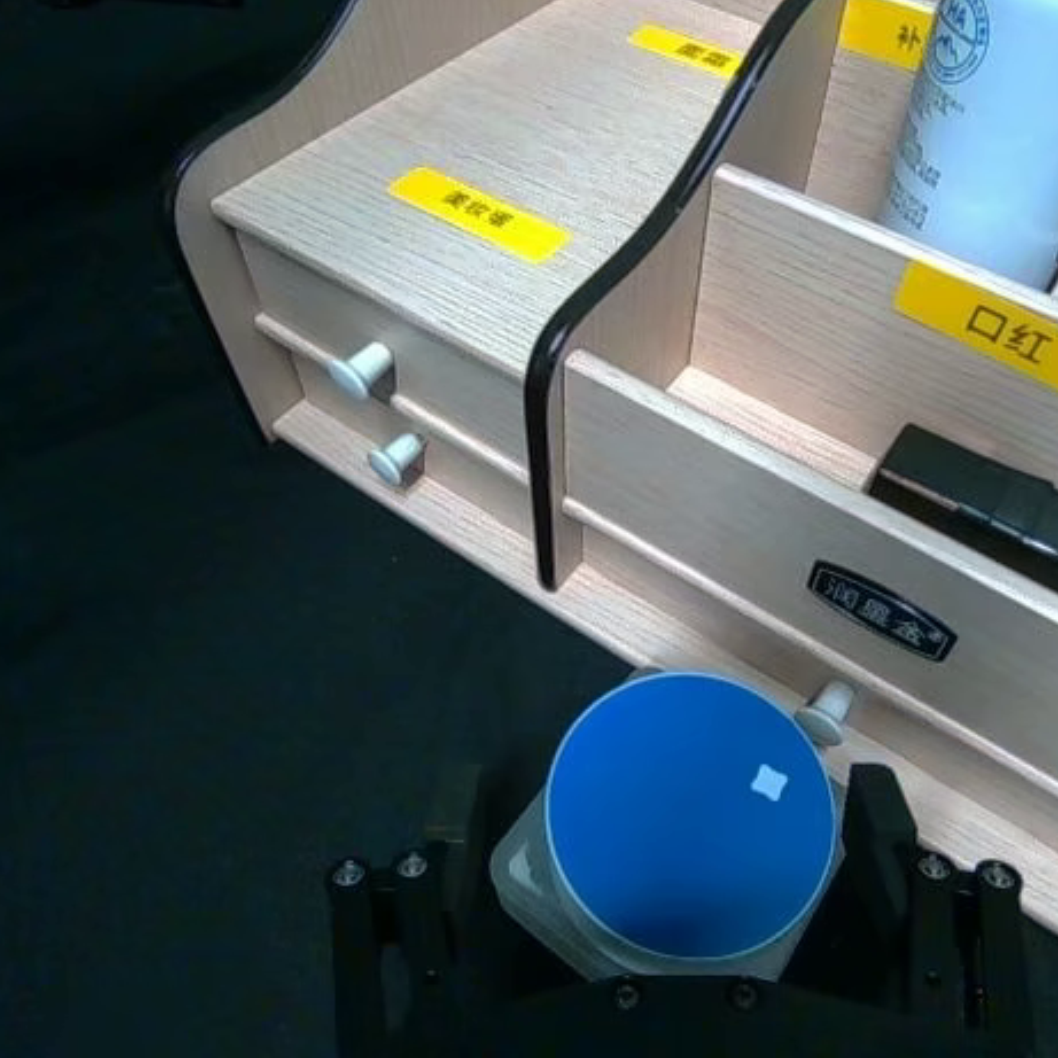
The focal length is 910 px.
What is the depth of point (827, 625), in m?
0.192
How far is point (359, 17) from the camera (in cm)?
23.6
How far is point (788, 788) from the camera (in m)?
0.167
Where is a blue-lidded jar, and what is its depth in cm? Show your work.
Pixel: (694, 795)
Endpoints: (551, 760), (809, 918)
Span in pixels = sqrt((809 - 551)^2 + (918 - 760)^2) = 303 px
Physical span ≈ 5.3 cm
Distance = focal length * physical span / span in pixels = 910 * 5.3 / 303 = 15.9 cm
